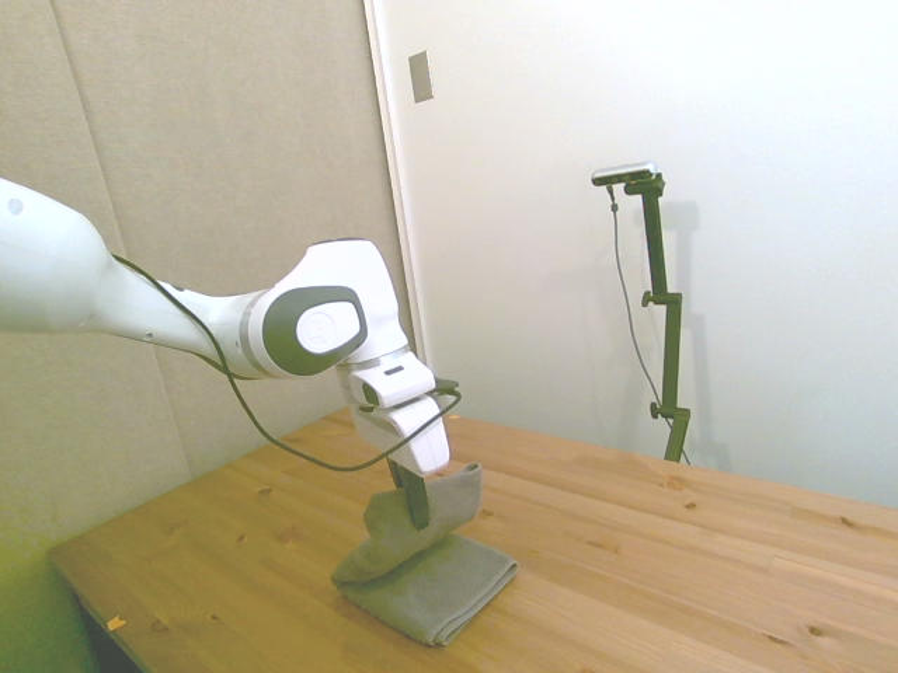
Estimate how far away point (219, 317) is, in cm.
58.3
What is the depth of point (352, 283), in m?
0.573
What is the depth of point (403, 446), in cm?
58.8
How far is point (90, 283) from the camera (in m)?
0.417
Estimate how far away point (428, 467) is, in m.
0.564
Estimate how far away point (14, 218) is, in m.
0.369
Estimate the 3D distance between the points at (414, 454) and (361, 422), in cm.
16.3
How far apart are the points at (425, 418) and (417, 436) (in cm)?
2.0
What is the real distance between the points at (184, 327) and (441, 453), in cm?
28.9
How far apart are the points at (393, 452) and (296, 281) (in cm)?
21.9
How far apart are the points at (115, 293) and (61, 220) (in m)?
0.107
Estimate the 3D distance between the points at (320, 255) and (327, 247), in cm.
1.2
